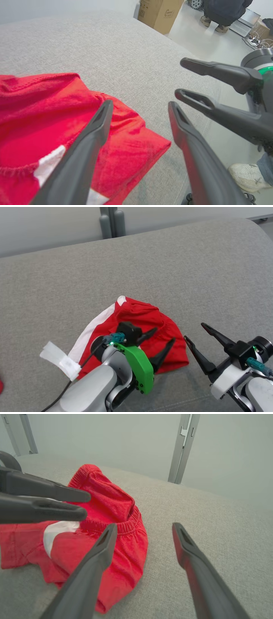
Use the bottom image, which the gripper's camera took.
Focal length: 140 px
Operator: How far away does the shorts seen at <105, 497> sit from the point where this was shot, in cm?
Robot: Roughly 19.8 cm
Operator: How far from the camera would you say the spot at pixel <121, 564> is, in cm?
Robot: Roughly 16.4 cm
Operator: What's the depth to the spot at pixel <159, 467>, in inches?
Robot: Roughly 27.9 in
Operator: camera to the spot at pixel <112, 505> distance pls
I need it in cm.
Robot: Roughly 19.3 cm
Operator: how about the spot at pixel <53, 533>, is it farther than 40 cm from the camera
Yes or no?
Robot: No
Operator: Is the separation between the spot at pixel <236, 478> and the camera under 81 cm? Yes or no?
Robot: Yes
